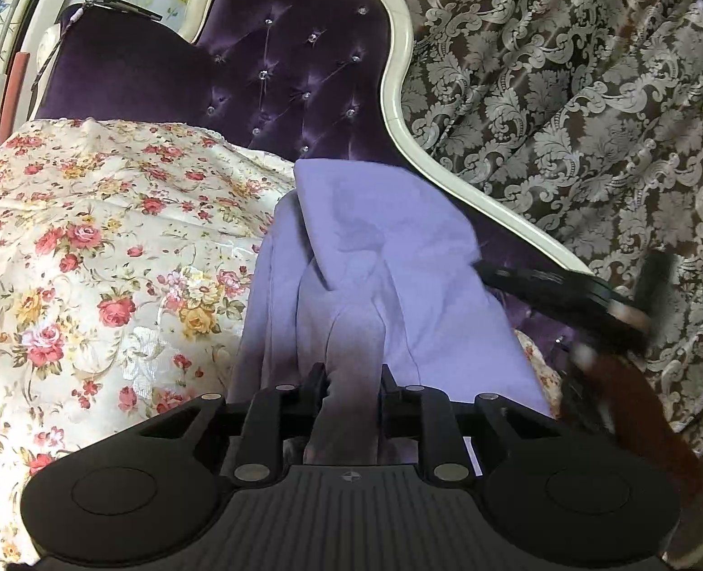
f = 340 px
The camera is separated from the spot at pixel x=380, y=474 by 6.0 centimeters.
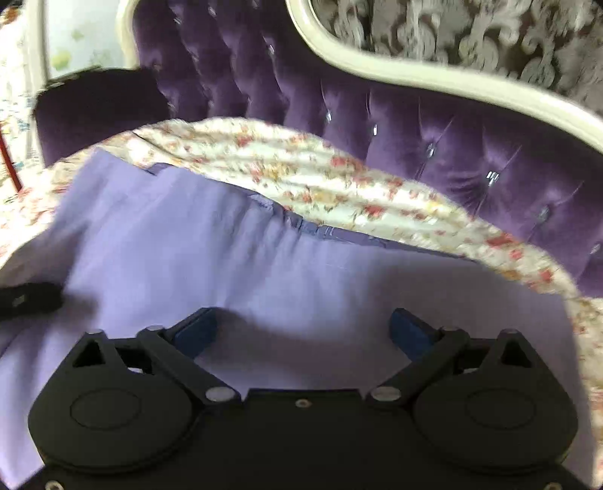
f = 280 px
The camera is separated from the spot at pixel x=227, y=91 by 51.0 centimeters.
